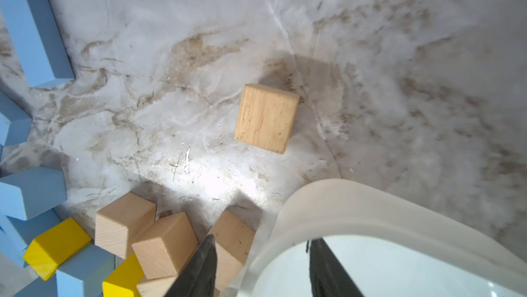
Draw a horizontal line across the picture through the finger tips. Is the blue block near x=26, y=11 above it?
Yes.
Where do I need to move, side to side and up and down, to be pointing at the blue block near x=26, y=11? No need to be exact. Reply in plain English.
7 inches to the left and 4 inches up to line up with the blue block near x=26, y=11.
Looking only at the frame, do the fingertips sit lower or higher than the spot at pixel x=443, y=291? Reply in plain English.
The fingertips are higher in the frame.
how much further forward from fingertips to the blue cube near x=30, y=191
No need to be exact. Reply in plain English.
The blue cube near x=30, y=191 is 3 inches ahead.
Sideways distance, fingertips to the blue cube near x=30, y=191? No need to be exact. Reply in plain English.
Probably 8 inches to the left.
